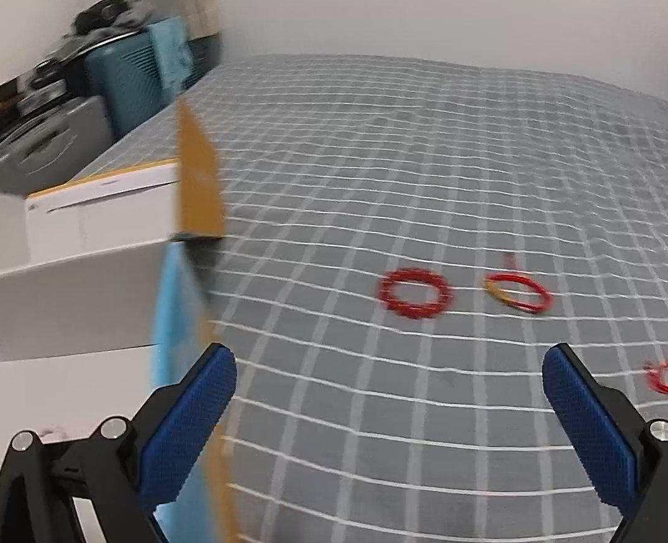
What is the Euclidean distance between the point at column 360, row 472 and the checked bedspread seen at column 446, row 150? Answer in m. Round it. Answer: 0.58 m
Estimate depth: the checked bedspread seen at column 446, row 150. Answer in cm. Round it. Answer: 66 cm
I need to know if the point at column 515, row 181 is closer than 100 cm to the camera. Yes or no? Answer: Yes
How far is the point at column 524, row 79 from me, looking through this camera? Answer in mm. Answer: 847 mm
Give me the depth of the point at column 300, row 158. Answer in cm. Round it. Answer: 67 cm
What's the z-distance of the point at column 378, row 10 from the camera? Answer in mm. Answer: 935 mm
